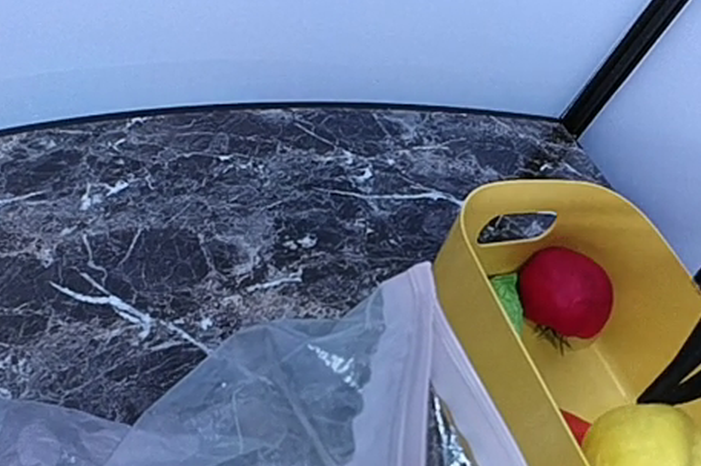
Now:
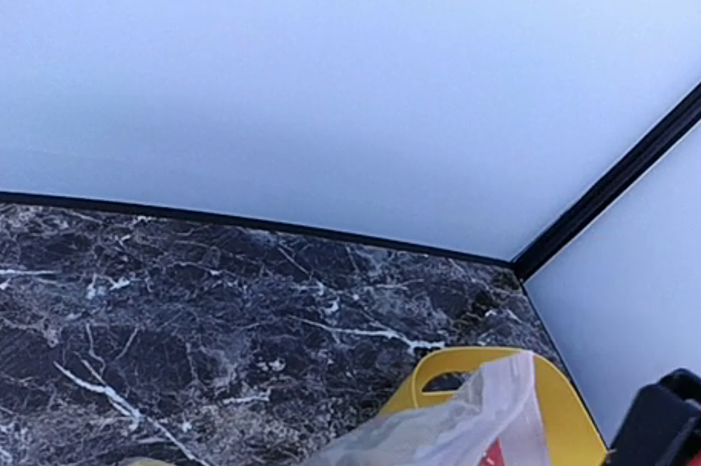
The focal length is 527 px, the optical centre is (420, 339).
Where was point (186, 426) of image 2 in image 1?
[206, 323]
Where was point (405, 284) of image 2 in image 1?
[445, 144]
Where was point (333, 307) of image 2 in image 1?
[366, 174]
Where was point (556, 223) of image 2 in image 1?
[601, 68]
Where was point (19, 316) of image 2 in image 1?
[8, 244]
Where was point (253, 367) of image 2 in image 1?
[279, 247]
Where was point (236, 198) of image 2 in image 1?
[240, 82]
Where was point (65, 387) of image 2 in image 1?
[63, 305]
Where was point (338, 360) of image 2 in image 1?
[378, 228]
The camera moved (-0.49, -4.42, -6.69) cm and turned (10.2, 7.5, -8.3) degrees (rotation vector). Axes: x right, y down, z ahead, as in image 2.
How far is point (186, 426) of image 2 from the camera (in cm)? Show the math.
Match in image 1: (206, 323)
Lens distortion: too large to triangulate
Estimated depth ≈ 37.0 cm
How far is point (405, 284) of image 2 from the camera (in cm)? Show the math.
Match in image 1: (445, 144)
Lens distortion: too large to triangulate
Estimated depth ≈ 63.8 cm
